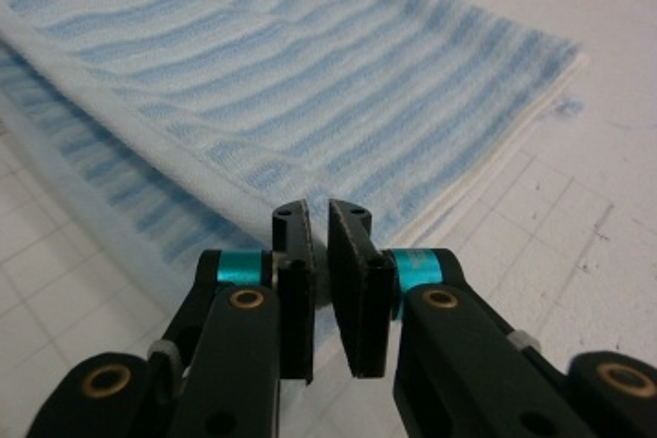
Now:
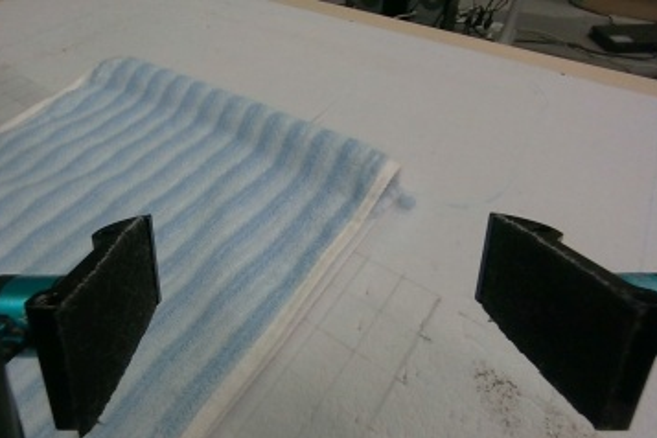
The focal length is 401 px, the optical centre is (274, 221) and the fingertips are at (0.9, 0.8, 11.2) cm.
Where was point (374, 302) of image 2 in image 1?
[546, 197]
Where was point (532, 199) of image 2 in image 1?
out of view
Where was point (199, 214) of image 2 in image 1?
[384, 73]
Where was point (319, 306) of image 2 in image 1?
[492, 190]
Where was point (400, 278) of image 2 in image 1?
[569, 180]
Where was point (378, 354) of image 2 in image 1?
[556, 242]
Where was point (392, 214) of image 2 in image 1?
[554, 122]
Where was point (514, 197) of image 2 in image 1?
out of view
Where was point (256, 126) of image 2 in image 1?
[428, 3]
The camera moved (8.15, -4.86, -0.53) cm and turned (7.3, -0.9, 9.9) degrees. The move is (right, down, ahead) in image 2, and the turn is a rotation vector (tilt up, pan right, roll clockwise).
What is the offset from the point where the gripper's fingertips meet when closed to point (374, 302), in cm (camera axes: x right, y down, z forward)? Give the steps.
In image 1: (546, 197)
Lens distortion: small
Without the rotation = (546, 197) rotated by (-7.3, 0.9, -9.9) degrees = (549, 201)
Parallax in x = 549 - 374 = 175 px
Pixels from centre = 549 - 274 = 275 px
Depth = (focal length * move right - pixels from centre * move ahead) / parallax = (401 * 8.15 - 275 * (-0.53)) / 175 = (3268.15 - (-145.75)) / 175 = 3413.9 / 175 = 19.5 cm
Right of the camera = (x - centre x) * depth / focal length = (374 - 274) * 19.5 / 401 = 4.9 cm
Down from the camera = (y - centre y) * depth / focal length = (302 - 221) * 19.5 / 401 = 3.9 cm
From the fingertips = (right, down, depth) - fingertips = (4.9, 3.9, 19.5) - (0.9, 0.8, 11.2) = (4.0, 3.1, 8.3) cm
If I closed now, would that point be between the fingertips? no
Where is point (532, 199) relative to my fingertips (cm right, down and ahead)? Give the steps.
In image 1: out of view, so can't triangulate
Estimated depth: about 23.1 cm
Right of the camera = (x - centre x) * depth / focal length = (532 - 274) * 23.1 / 401 = 14.9 cm
Down from the camera = (y - centre y) * depth / focal length = (199 - 221) * 23.1 / 401 = -1.3 cm
From the fingertips = (right, down, depth) - fingertips = (14.9, -1.3, 23.1) - (0.9, 0.8, 11.2) = (14.0, -2.1, 11.9) cm
If I closed now, would that point be between the fingertips? no
